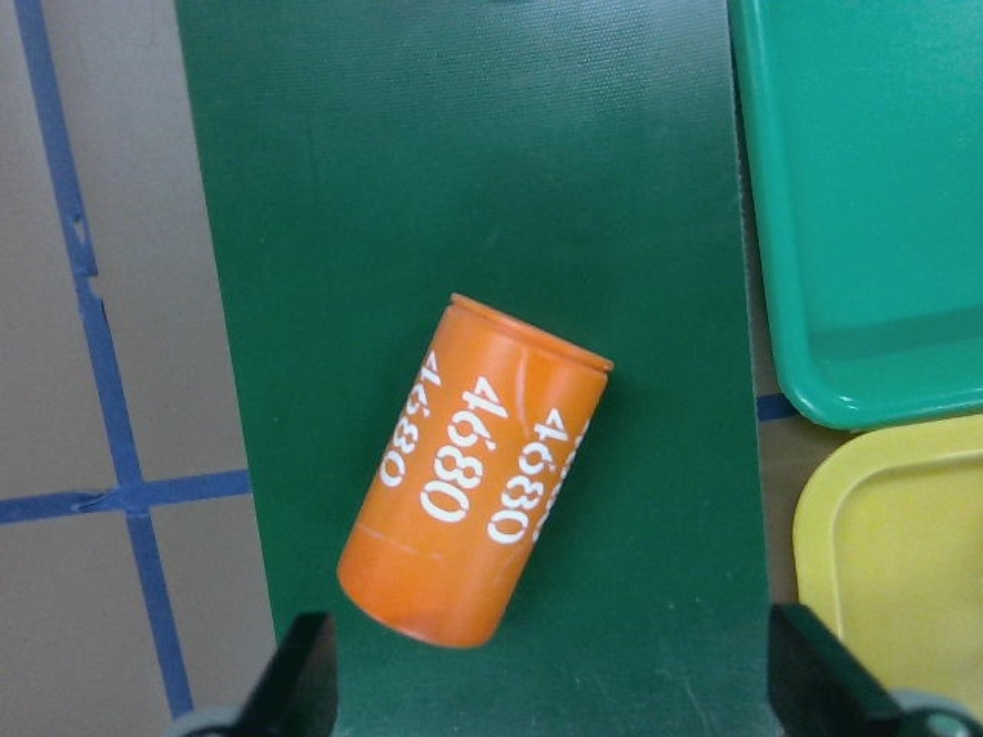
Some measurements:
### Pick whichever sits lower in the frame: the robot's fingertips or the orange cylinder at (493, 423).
the robot's fingertips

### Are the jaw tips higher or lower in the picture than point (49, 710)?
higher

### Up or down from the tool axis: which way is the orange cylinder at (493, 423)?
up

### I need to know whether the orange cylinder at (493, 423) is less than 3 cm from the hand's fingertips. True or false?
false

